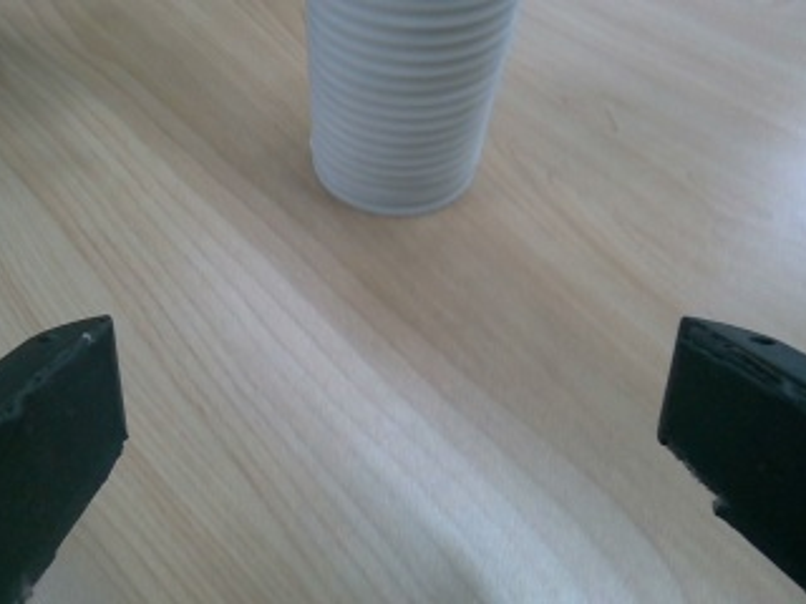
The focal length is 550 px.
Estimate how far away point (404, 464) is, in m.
0.17
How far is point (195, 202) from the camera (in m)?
0.23
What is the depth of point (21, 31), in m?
0.31
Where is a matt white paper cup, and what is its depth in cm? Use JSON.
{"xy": [406, 56], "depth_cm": 16.9}
